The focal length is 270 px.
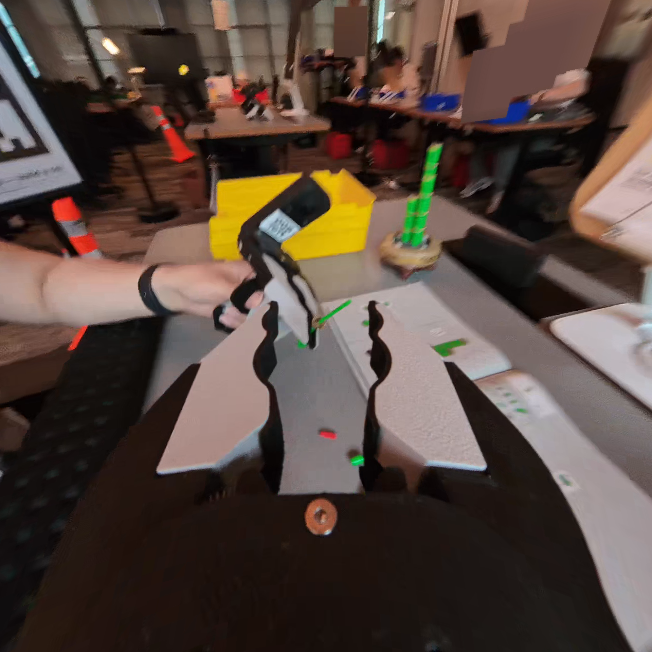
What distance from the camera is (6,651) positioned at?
6.19 inches

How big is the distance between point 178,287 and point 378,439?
11.68 inches

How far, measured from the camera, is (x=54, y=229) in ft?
2.318

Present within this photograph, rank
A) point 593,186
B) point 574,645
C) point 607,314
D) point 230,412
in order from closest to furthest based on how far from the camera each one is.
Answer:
point 574,645 → point 230,412 → point 593,186 → point 607,314

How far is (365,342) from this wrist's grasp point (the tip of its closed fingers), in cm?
21.7

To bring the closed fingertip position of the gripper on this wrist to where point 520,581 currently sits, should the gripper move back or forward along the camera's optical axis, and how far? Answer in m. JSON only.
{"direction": "back", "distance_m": 0.111}

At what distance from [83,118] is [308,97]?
3.674 m

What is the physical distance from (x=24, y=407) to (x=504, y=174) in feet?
9.635

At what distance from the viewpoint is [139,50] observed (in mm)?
4870

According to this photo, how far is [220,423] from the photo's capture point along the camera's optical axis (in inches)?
2.82

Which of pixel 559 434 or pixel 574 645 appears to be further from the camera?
pixel 559 434

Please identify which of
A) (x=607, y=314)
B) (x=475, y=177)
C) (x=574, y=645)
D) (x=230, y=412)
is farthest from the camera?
(x=475, y=177)

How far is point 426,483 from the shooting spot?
0.209ft

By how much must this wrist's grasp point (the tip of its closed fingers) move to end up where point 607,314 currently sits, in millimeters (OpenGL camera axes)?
(393, 2, -228)

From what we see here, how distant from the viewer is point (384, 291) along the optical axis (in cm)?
44.5

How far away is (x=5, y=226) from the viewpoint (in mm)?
2234

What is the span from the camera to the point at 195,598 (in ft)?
0.135

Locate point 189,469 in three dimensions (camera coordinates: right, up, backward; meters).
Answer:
(-0.031, -0.032, -0.062)

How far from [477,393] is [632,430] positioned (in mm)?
319

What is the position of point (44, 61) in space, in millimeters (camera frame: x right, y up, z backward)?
(-4303, 4043, -4189)

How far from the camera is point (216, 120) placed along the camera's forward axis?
1.652 metres

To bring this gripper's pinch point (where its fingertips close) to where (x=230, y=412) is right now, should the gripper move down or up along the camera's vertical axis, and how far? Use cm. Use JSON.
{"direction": "down", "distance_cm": 3.7}

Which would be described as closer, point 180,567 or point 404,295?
point 180,567

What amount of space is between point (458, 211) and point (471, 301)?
0.389 metres

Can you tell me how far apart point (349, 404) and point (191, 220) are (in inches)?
109.57

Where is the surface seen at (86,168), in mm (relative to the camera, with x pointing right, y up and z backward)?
(-2140, 1408, -2447)

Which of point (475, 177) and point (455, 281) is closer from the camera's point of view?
point (455, 281)
